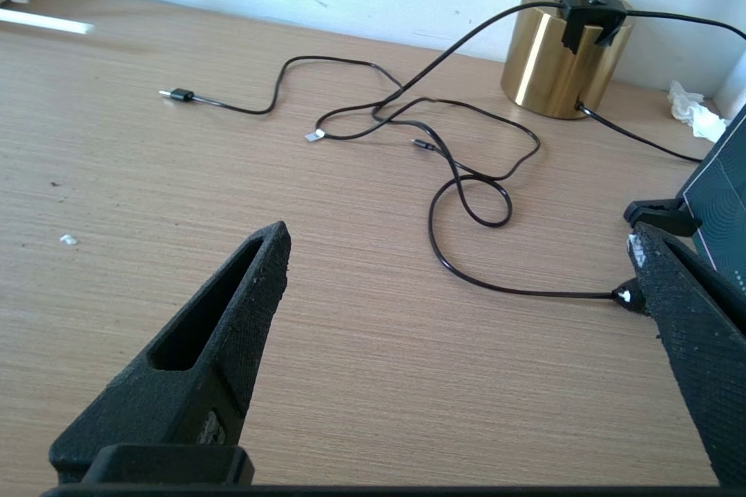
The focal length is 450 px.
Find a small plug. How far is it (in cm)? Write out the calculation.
Location: (176, 94)
Endpoints: (159, 91), (193, 96)
Apparent size = sqrt((193 - 159)^2 + (96 - 91)^2) = 34 px
Real size: about 3.4 cm
Depth = focal length * real size / apparent size = 450 * 3.4 / 34 = 45.0 cm
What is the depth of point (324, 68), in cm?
51.6
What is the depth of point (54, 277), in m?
0.300
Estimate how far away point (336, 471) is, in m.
0.249
